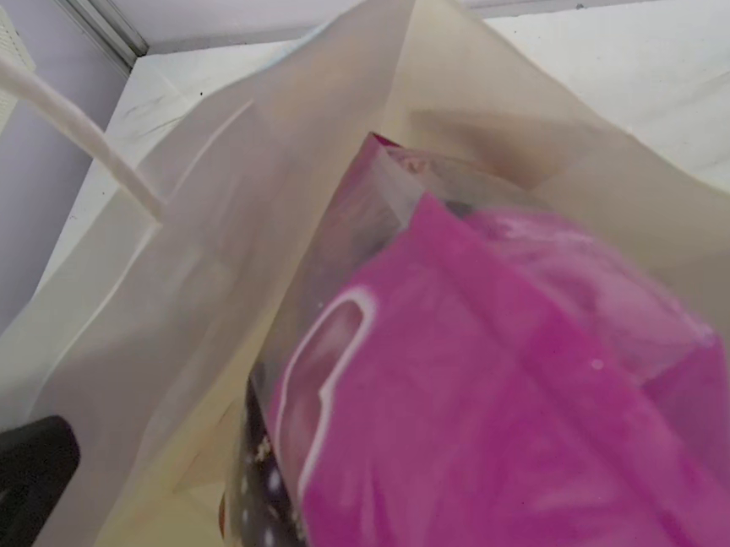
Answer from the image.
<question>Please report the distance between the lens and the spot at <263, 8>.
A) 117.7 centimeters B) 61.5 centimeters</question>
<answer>B</answer>
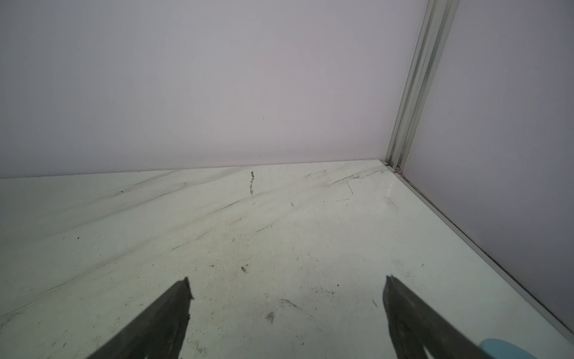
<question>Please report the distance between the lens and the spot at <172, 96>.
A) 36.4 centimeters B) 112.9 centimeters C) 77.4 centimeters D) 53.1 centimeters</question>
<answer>A</answer>
